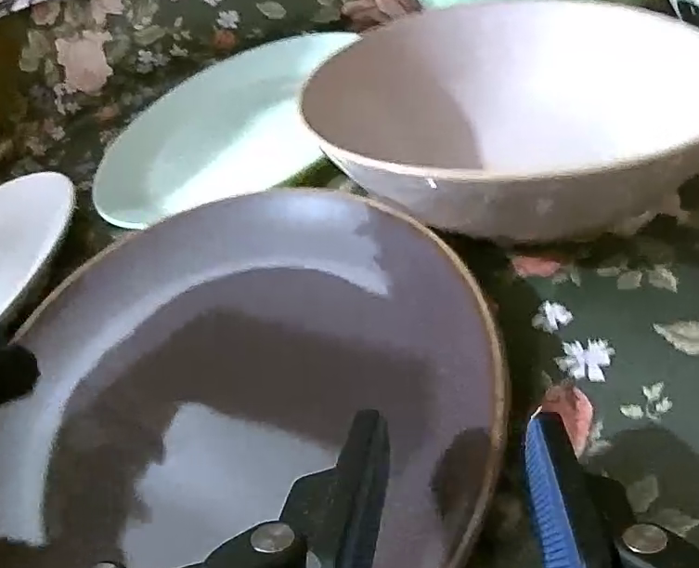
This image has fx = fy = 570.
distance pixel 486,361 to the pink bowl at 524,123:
13.7 centimetres
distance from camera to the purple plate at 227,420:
16.7 centimetres
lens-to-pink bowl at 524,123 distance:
23.3 centimetres
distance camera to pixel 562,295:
16.8 centimetres
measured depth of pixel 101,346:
20.8 centimetres
